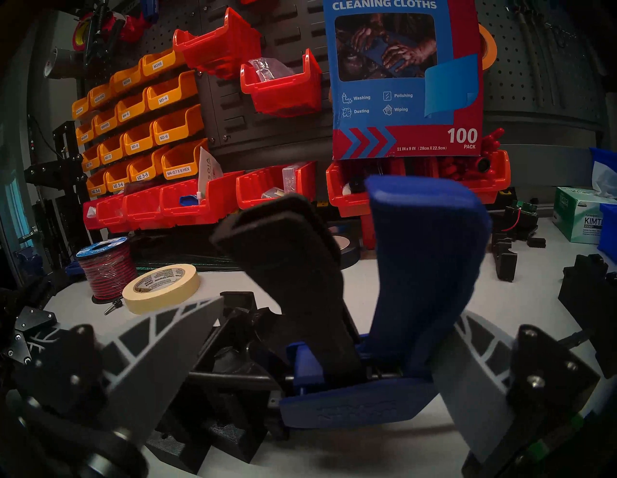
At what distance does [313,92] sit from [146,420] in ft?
1.304

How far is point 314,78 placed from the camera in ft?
1.124

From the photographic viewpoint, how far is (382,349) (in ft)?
0.292

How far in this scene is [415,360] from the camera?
8.3 cm

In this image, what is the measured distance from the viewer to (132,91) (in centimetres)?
47.4

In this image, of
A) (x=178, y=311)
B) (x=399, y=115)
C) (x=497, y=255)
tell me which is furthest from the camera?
(x=497, y=255)

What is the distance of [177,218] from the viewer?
40.6 cm

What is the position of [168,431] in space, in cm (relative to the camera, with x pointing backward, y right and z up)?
(-11.4, -8.0, -11.5)

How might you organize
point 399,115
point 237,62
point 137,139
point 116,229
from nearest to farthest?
1. point 399,115
2. point 237,62
3. point 116,229
4. point 137,139

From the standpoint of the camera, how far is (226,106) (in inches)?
19.23

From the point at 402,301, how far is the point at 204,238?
1.869ft

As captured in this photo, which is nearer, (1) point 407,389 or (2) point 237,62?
(1) point 407,389

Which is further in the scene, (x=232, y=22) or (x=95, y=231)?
(x=95, y=231)

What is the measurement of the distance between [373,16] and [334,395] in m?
0.337

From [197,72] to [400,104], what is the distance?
18.43 inches

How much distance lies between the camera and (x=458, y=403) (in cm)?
6.2

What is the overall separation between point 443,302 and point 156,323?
9.2cm

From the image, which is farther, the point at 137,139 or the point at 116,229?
the point at 137,139

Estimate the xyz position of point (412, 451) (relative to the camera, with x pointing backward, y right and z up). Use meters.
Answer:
(-0.116, 0.066, -0.130)

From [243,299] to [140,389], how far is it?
15.4cm

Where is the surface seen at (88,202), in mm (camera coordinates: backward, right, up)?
(-492, -524, 83)

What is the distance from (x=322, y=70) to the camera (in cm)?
42.6

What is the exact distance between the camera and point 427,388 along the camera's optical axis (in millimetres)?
89
